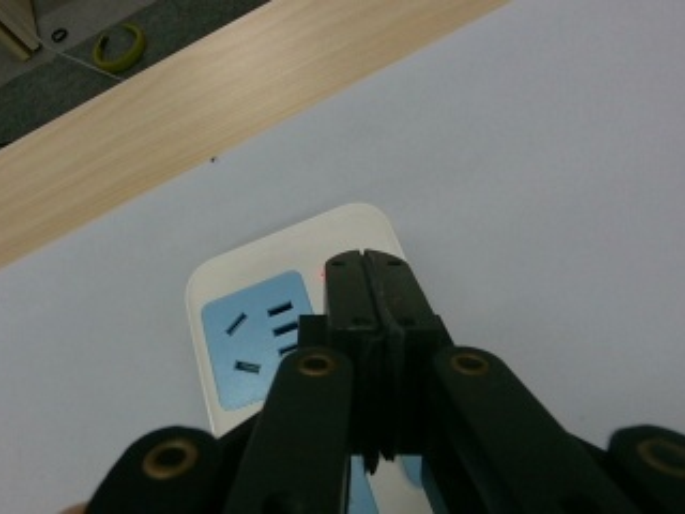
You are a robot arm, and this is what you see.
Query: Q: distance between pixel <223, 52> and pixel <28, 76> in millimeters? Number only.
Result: 1397
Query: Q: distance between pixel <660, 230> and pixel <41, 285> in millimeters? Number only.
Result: 241
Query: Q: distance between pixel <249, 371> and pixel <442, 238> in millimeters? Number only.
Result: 83
